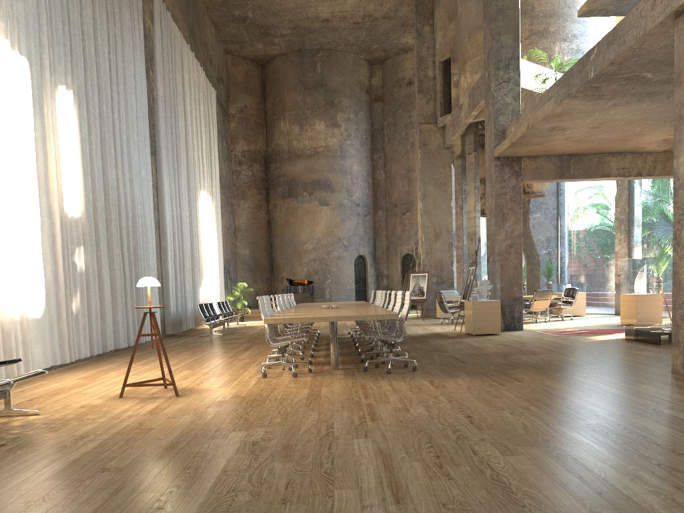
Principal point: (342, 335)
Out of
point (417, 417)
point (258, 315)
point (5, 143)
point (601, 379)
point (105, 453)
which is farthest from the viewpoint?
point (258, 315)

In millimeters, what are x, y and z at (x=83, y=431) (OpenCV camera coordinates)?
(-2097, 774, 4768)

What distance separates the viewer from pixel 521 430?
429cm

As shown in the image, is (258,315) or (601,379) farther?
(258,315)

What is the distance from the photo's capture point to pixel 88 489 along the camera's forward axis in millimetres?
3303

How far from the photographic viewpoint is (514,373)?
7045mm

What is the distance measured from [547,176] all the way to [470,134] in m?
6.63

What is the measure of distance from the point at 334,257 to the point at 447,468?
23.4 m

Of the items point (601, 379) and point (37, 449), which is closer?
point (37, 449)

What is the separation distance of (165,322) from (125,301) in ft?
10.7

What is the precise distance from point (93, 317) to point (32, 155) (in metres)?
2.86

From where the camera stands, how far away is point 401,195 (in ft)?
88.6

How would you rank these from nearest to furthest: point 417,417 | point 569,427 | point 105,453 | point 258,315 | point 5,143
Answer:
point 105,453, point 569,427, point 417,417, point 5,143, point 258,315

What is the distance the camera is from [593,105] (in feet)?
30.7

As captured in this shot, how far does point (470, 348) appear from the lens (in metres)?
9.95

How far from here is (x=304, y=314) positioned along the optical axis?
7585 mm

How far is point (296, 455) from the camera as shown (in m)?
3.85

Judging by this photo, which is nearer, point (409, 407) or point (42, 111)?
point (409, 407)

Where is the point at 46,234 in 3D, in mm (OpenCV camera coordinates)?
(-4326, -1489, 8592)

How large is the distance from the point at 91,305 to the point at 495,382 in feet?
23.1

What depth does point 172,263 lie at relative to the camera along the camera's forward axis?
1522 cm

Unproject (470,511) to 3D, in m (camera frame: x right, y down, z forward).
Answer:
(0.61, 0.84, 2.79)

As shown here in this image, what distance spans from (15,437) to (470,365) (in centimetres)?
541
